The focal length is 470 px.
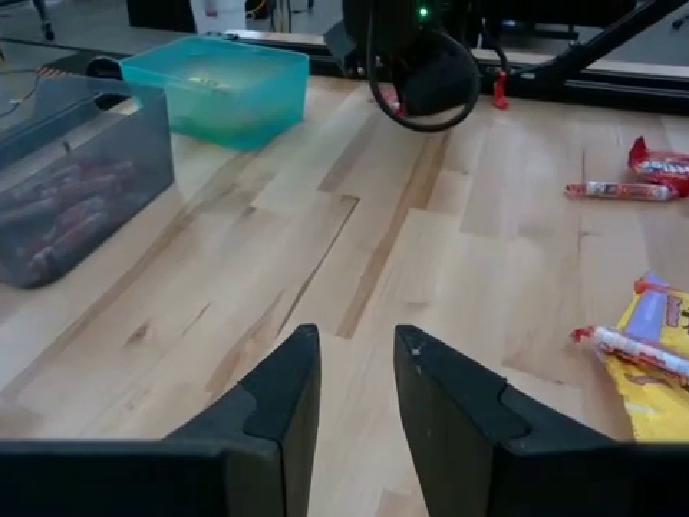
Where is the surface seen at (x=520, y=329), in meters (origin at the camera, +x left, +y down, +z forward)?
(-0.108, 0.044, 0.294)

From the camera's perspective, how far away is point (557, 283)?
32.7 centimetres

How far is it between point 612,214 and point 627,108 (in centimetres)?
23.2

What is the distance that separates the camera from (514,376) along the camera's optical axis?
267 millimetres

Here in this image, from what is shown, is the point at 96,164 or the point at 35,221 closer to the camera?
the point at 35,221

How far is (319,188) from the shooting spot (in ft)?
1.380

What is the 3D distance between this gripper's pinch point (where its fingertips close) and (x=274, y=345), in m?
0.181

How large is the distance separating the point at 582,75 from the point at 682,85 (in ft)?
0.345

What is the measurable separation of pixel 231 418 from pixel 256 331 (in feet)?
0.766

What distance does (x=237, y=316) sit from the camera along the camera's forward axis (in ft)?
0.982

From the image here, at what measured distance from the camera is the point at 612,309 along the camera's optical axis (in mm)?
308

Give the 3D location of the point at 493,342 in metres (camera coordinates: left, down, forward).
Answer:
(-0.089, 0.051, 0.287)

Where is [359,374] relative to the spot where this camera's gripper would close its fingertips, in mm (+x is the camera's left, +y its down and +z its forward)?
(-5, 46, 157)

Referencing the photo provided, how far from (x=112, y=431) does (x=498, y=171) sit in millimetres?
378

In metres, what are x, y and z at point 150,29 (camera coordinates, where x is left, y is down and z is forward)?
(1.663, -1.955, 3.864)

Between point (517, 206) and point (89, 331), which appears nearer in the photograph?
point (89, 331)

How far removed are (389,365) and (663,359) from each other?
14.4 cm

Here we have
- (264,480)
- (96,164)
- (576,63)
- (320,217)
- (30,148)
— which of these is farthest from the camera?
(576,63)

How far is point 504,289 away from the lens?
32.3 cm

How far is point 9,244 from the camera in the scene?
0.290 meters

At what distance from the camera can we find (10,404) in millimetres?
245

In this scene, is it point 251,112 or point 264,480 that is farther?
point 251,112

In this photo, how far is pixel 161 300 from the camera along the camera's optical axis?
12.20 inches

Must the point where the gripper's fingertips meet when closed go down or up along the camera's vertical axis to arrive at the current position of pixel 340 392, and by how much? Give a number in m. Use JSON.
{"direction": "down", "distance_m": 0.054}

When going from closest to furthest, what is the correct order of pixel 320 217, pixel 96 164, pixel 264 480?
pixel 264 480
pixel 96 164
pixel 320 217

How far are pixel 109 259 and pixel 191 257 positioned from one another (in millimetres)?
63

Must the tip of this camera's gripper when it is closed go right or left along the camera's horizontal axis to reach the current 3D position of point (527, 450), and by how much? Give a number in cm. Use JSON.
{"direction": "right", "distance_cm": 1.8}
